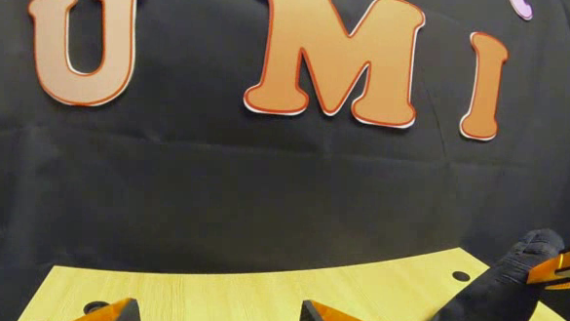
the camera and the surface at 429,240 less than 50cm apart?
Answer:
nope
Range to the table near 222,304?
Answer:
approximately 52.9cm
The table near 222,304 to the surface at 206,139, how far?
Answer:
approximately 36.1cm
Please give distance of the surface at 429,240 from the surface at 445,119.
Answer:
approximately 36.5cm
how far away is the surface at 365,122 from the camera in this shot
Answer:
approximately 63.8cm
What depth does the camera see the surface at 206,139 at?
Answer:
approximately 55.8cm
What's the distance between the surface at 92,93 and the surface at 264,276?
Answer:
approximately 56.5cm
Please report the distance between the lens and the surface at 282,179.
Answer:
approximately 62.5cm
